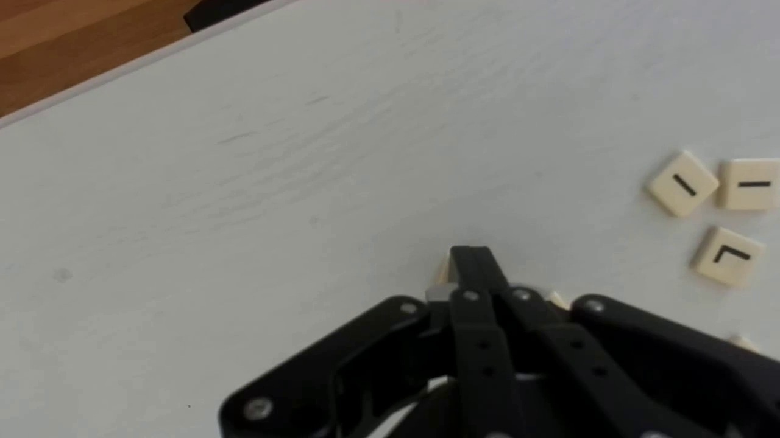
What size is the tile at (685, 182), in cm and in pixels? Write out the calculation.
Actual size ≈ 1.9 cm
Edges: (663, 205), (703, 165)
Size in the image = √((703 - 663)² + (205 - 165)²) = 57 px
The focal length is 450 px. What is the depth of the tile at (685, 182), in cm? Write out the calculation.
Depth = focal length · actual size / size in the image = 450 · 1.9 / 57 = 15.0 cm
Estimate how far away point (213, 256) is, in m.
0.18
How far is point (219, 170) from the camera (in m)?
0.18
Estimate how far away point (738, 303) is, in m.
0.17
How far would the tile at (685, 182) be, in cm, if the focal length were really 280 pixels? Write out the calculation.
Depth = focal length · actual size / size in the image = 280 · 1.9 / 57 = 9.3 cm
